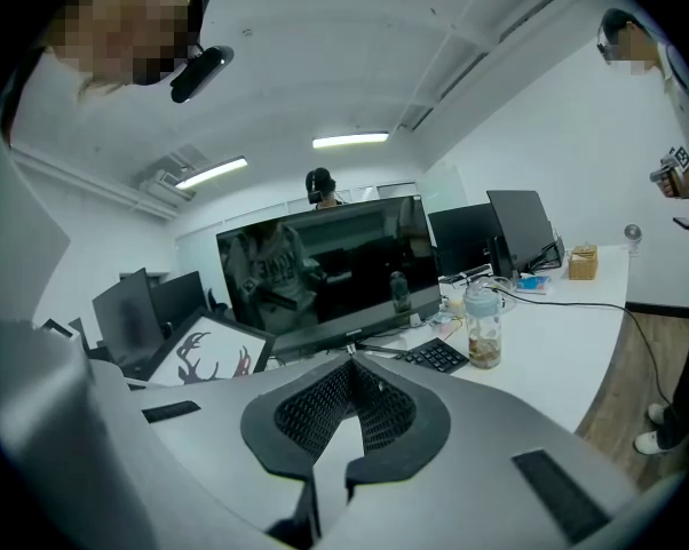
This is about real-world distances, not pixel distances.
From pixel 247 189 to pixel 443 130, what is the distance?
3558 mm

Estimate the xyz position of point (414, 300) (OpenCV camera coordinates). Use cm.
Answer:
(20.8, 7.5, 48.8)

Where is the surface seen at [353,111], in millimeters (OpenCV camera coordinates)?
(122, -2711, 2215)

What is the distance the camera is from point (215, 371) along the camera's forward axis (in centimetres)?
19.4

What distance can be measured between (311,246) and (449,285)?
0.875 m

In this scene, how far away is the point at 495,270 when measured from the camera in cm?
68.5

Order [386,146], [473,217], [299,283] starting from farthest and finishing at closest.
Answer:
[386,146] → [473,217] → [299,283]

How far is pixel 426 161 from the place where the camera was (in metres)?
2.853

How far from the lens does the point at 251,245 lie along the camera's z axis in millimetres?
406

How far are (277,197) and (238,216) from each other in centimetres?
74.7

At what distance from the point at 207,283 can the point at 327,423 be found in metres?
3.459

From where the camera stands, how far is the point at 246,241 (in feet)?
1.323

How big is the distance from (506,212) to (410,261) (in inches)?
21.80

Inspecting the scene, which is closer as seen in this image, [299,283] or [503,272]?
[299,283]

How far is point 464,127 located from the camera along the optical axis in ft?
5.939

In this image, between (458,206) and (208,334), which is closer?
(208,334)

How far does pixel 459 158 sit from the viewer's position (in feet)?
6.929

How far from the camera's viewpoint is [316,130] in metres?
2.535

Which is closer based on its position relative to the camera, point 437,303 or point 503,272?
point 437,303

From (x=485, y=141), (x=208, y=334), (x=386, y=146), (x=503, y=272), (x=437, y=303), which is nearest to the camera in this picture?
(x=208, y=334)

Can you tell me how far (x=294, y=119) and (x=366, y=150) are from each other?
1.400m

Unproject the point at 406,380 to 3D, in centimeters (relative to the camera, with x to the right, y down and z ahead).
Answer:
(3.0, 5.1, 7.4)

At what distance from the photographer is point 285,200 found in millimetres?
2703
